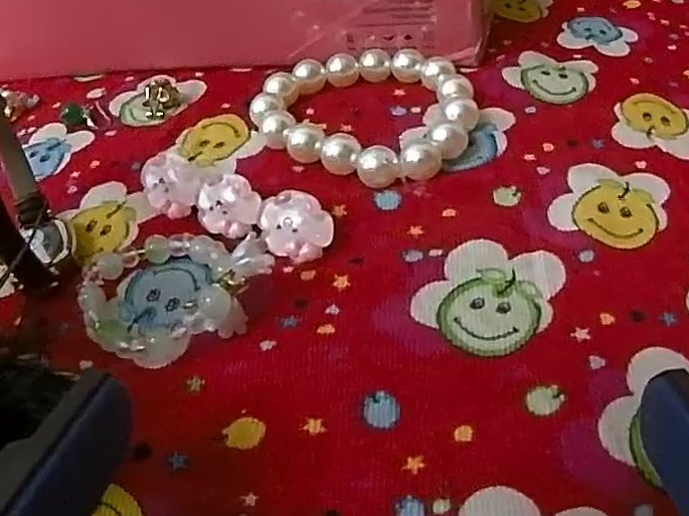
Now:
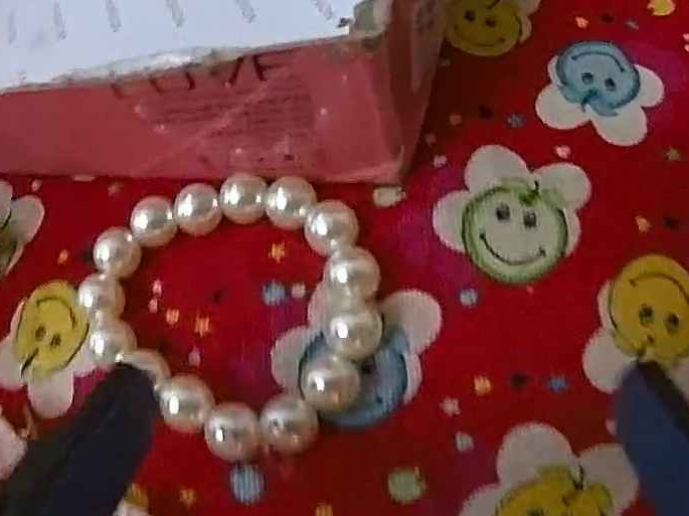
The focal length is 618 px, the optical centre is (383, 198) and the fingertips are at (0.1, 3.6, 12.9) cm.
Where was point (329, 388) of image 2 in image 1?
[448, 137]
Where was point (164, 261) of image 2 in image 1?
[315, 101]
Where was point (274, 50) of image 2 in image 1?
out of view
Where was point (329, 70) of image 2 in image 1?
out of view
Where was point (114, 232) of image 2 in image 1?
[280, 74]
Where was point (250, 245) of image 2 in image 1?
[379, 91]
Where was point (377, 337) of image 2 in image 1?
[475, 121]
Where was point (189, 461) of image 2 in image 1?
[341, 189]
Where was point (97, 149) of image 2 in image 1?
[267, 33]
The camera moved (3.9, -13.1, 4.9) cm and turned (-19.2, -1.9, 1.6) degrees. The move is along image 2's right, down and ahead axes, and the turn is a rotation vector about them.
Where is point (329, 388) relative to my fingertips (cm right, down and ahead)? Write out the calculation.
Same point in image 1: (448, 137)
Lens distortion: small
Corrected for the turn = (448, 137) rotated by (19.2, 1.9, -1.6) degrees = (471, -91)
Parallax in y = -91 - 388 = -479 px
Pixels from centre = -91 - 198 = -289 px
Depth = (focal length * move down - pixels from centre * move ahead) / parallax = (618 * (-13.1) - (-289) * 4.9) / (-479) = (-8095.8 - (-1416.1)) / (-479) = -6679.7 / (-479) = 13.9 cm
Right of the camera ≈ -1.3 cm
Down from the camera ≈ 4.4 cm
From the fingertips = (right, down, depth) - fingertips = (-1.3, 4.4, 13.9) - (0.1, 3.6, 12.9) = (-1.4, 0.8, 1.0) cm
Would closing now pinch that exact spot? maybe
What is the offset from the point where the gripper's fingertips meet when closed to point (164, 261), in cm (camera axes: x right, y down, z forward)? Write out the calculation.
Same point in image 1: (315, 101)
Lens distortion: small
Corrected for the turn = (315, 101) rotated by (19.2, 1.9, -1.6) degrees = (323, -129)
Parallax in y = -129 - 261 = -390 px
Pixels from centre = -129 - 198 = -327 px
Depth = (focal length * move down - pixels from centre * move ahead) / parallax = (618 * (-13.1) - (-327) * 4.9) / (-390) = (-8095.8 - (-1602.3)) / (-390) = -6493.5 / (-390) = 16.6 cm
Right of the camera ≈ -6.2 cm
Down from the camera ≈ 1.8 cm
From the fingertips = (right, down, depth) - fingertips = (-6.2, 1.8, 16.6) - (0.1, 3.6, 12.9) = (-6.3, -1.8, 3.7) cm
Would closing now pinch that exact spot? no
